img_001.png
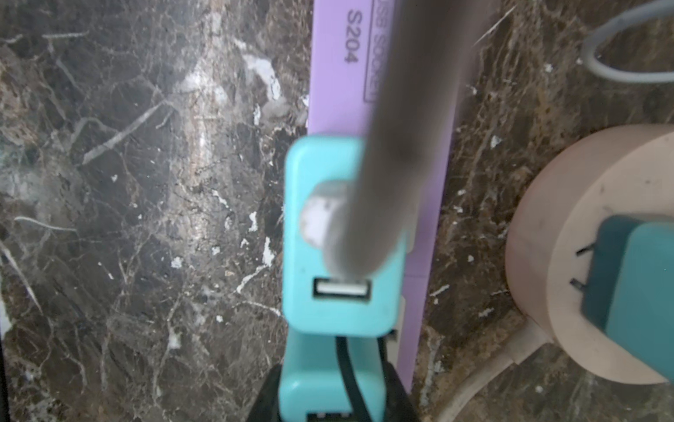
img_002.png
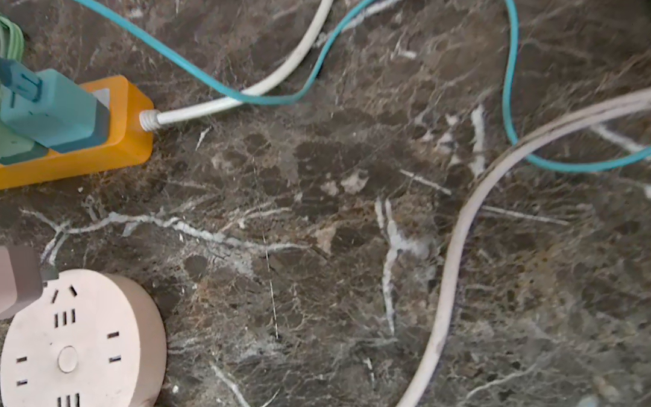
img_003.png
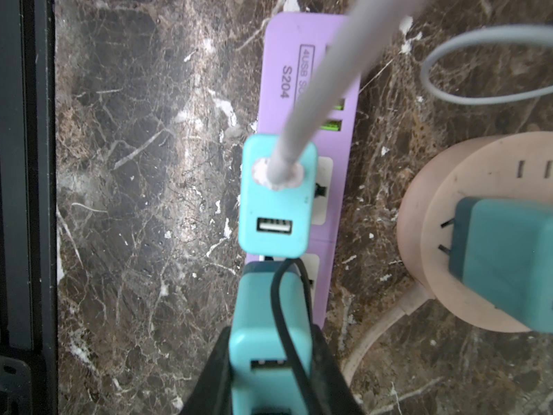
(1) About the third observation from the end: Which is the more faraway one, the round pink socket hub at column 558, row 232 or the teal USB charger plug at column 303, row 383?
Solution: round pink socket hub
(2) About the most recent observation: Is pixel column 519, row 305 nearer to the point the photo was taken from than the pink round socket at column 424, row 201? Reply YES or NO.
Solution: YES
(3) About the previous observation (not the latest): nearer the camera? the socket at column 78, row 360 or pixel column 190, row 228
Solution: socket at column 78, row 360
